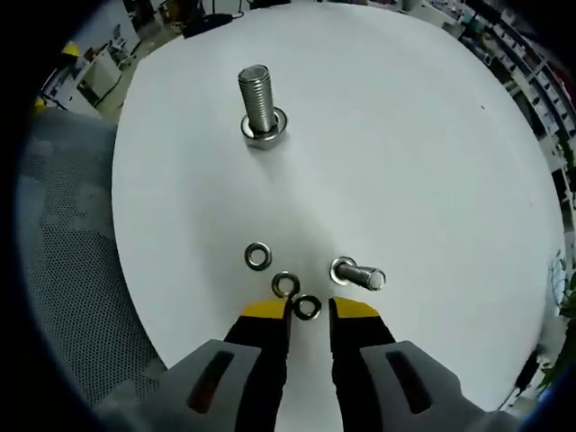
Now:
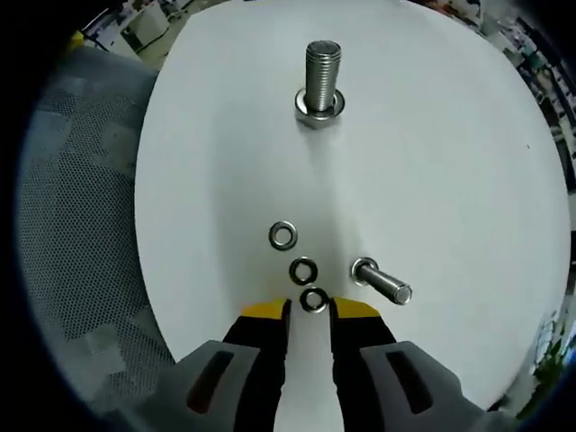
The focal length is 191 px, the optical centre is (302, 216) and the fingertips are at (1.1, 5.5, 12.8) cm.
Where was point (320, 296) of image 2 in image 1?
[313, 303]
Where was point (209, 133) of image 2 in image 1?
[172, 175]
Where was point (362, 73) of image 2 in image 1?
[302, 85]
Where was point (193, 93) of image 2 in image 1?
[151, 139]
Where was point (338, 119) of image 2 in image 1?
[286, 135]
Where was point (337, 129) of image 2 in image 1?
[288, 144]
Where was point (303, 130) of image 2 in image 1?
[255, 153]
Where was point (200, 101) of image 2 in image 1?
[159, 146]
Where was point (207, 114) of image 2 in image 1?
[167, 157]
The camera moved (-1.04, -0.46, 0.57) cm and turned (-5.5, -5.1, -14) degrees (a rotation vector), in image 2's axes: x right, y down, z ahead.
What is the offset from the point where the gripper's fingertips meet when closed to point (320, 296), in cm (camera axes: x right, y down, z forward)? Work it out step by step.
Match in image 1: (313, 303)
Lens distortion: too large to triangulate
Depth by eye ≈ 12.1 cm
Right of the camera ≈ 1.3 cm
Down from the camera ≈ 5.4 cm
From the fingertips = (right, down, depth) - fingertips = (1.3, 5.4, 12.1) - (1.1, 5.5, 12.8) = (0.2, -0.1, -0.7) cm
Would the fingertips close on that exact spot? yes
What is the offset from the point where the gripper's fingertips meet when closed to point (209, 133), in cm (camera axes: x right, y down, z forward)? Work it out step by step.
Match in image 1: (172, 175)
Lens distortion: too large to triangulate
Depth by eye ≈ 13.5 cm
Right of the camera ≈ -7.8 cm
Down from the camera ≈ -6.9 cm
From the fingertips = (right, down, depth) - fingertips = (-7.8, -6.9, 13.5) - (1.1, 5.5, 12.8) = (-8.9, -12.4, 0.7) cm
Would the fingertips close on that exact spot? no
